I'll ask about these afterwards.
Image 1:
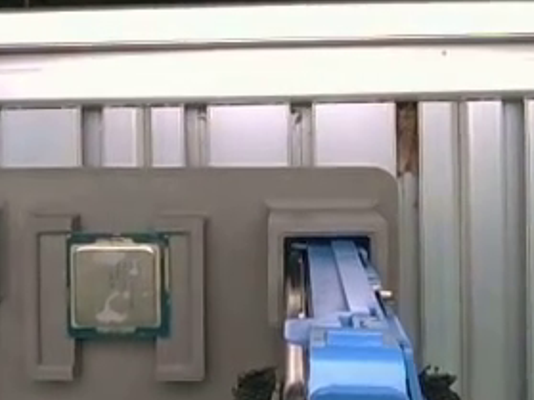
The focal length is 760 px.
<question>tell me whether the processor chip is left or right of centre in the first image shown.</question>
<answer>left</answer>
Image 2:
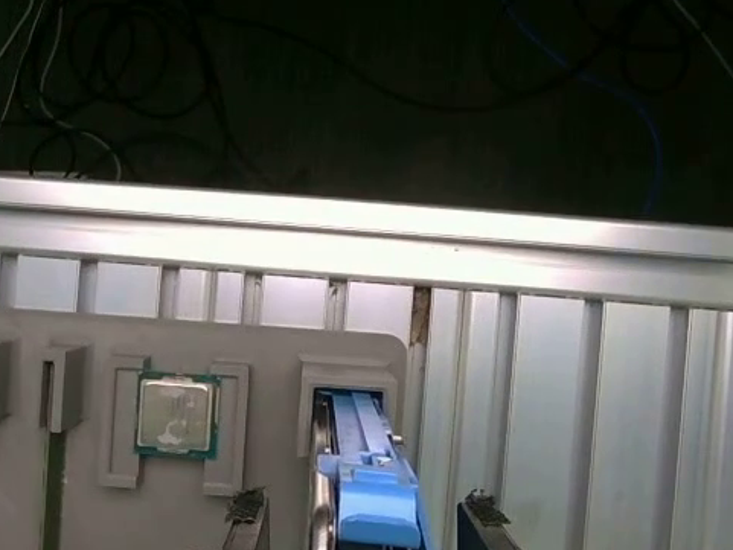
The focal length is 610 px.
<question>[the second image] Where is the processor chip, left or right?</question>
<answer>left</answer>
